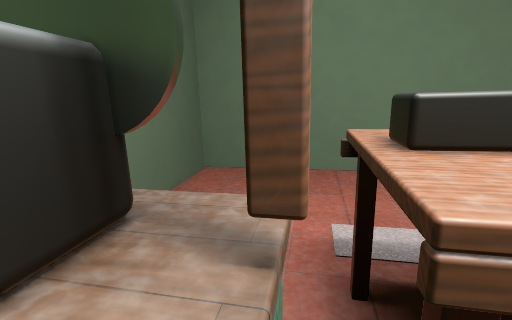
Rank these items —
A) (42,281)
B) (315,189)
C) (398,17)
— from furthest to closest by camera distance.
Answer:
(398,17)
(315,189)
(42,281)

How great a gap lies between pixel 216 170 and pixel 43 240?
3551 mm

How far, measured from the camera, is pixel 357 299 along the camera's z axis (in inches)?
52.72

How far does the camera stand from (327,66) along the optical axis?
3.475m

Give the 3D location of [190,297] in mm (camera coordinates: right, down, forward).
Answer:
(-80, 168, 326)

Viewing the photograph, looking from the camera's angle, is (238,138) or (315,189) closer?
(315,189)

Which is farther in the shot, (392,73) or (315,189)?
(392,73)

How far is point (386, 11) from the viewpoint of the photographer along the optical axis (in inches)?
126.15

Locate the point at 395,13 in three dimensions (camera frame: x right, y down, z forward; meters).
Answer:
(1.665, -1.749, 3.190)

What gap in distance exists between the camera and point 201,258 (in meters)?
0.406

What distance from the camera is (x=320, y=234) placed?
78.87 inches

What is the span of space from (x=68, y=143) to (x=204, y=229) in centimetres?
25.9

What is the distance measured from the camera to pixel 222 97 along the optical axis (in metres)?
3.856

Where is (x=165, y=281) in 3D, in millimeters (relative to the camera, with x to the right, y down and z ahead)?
(-121, 162, 356)

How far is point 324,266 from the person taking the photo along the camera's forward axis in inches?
63.94

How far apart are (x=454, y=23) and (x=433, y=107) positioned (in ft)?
10.957

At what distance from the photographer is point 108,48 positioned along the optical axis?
45.3 centimetres

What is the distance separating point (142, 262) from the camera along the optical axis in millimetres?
400

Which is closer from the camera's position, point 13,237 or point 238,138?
point 13,237

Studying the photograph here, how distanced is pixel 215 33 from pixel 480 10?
3160 millimetres

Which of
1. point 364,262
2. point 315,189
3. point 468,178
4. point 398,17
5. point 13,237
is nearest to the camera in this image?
point 13,237

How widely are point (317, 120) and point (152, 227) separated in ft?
11.078

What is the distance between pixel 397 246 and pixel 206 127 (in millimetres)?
2986
